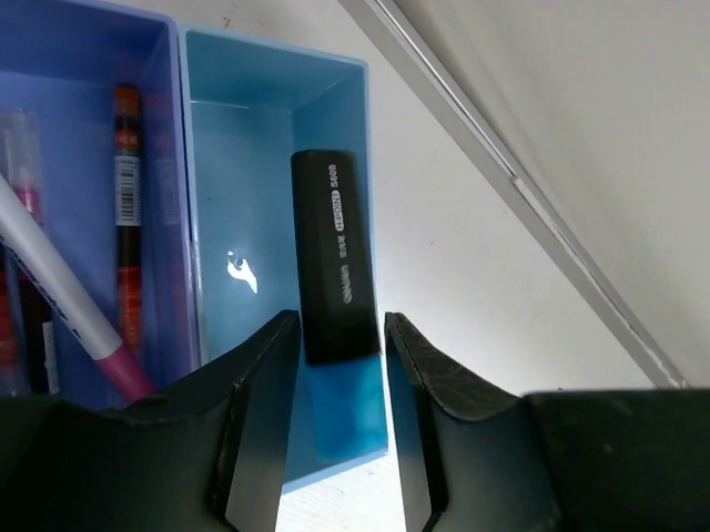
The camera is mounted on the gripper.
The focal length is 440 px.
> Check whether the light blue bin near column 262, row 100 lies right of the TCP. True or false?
False.
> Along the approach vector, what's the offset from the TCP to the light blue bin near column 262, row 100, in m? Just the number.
0.117
